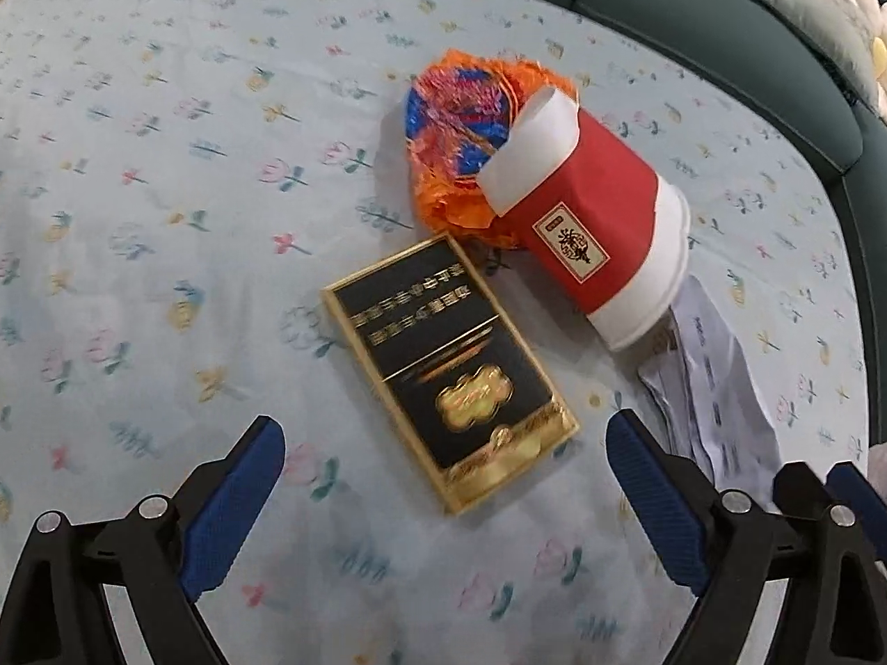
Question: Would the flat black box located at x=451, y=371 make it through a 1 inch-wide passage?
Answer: no

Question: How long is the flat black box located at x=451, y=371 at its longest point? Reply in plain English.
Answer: About 3.6 inches, I think.

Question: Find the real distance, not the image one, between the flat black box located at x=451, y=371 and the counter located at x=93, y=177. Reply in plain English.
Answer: My estimate is 8.0 inches.

